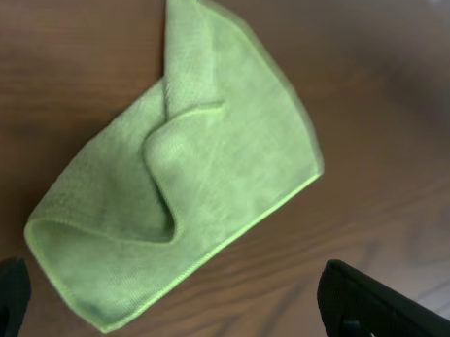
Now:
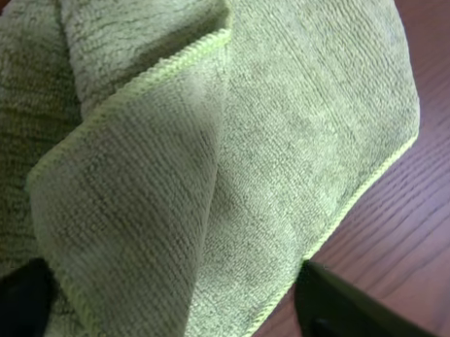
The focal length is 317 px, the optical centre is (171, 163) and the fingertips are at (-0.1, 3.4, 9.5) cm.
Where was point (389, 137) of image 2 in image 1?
[305, 172]
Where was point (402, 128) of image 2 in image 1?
[312, 168]
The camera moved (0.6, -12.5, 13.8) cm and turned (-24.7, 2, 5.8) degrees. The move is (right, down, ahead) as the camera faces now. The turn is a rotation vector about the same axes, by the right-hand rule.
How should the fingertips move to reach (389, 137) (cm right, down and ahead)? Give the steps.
Same point in image 1: (305, 172)
Lens distortion: small
Corrected for the turn = (305, 172) rotated by (24.7, -2, -5.8) degrees = (297, 14)
Shift in y = 14 - 137 = -123 px
Pixels from centre = 14 - 163 = -149 px
Depth = (focal length × move down - pixels from centre × move ahead) / shift = (317 × (-12.5) - (-149) × 13.8) / (-123) = (-3962.5 - (-2056.2)) / (-123) = -1906.3 / (-123) = 15.5 cm
Right of the camera = (x - centre x) × depth / focal length = (389 - 171) × 15.5 / 317 = 10.7 cm
Down from the camera = (y - centre y) × depth / focal length = (137 - 163) × 15.5 / 317 = -1.3 cm
Offset = (right, down, depth) - fingertips = (10.7, -1.3, 15.5) - (-0.1, 3.4, 9.5) = (10.8, -4.7, 6.0) cm
Is that point where the fingertips would close? no
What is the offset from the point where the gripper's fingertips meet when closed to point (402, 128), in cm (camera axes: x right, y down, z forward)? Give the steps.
Same point in image 1: (312, 168)
Lens distortion: small
Corrected for the turn = (312, 168) rotated by (24.7, -2, -5.8) degrees = (305, 9)
Shift in y = 9 - 128 = -119 px
Pixels from centre = 9 - 163 = -154 px
Depth = (focal length × move down - pixels from centre × move ahead) / shift = (317 × (-12.5) - (-154) × 13.8) / (-119) = (-3962.5 - (-2125.2)) / (-119) = -1837.3 / (-119) = 15.4 cm
Right of the camera ≈ 11.4 cm
Down from the camera ≈ -1.7 cm
Offset = (right, down, depth) - fingertips = (11.4, -1.7, 15.4) - (-0.1, 3.4, 9.5) = (11.5, -5.1, 5.9) cm
Is that point where the fingertips would close? no
